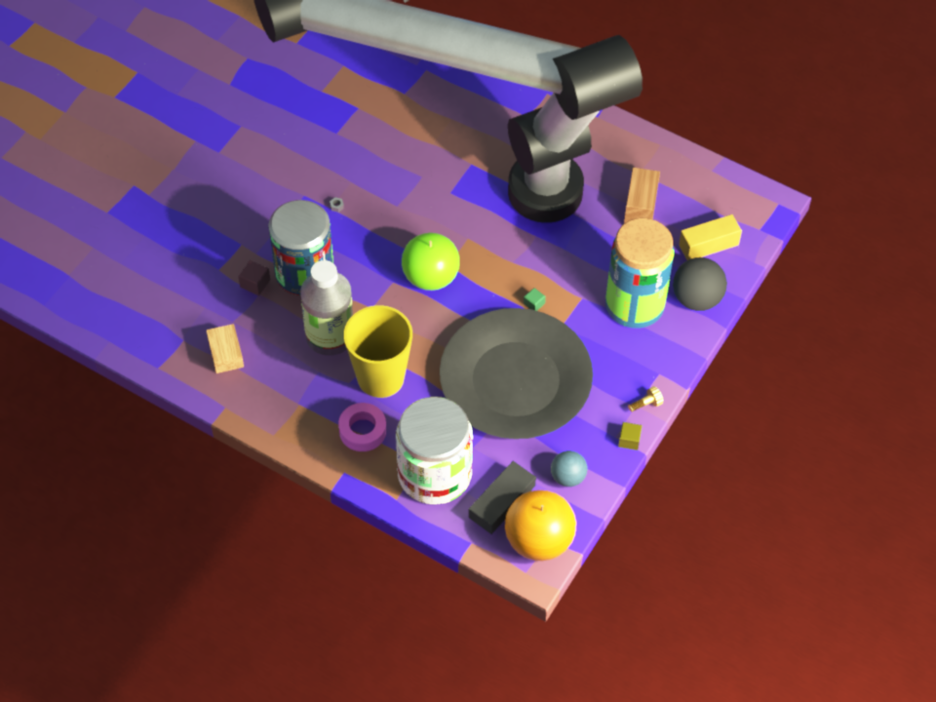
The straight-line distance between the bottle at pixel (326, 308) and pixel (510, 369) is 24 cm.
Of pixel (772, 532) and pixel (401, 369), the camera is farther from pixel (772, 532).
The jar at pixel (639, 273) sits 231 cm from the camera.
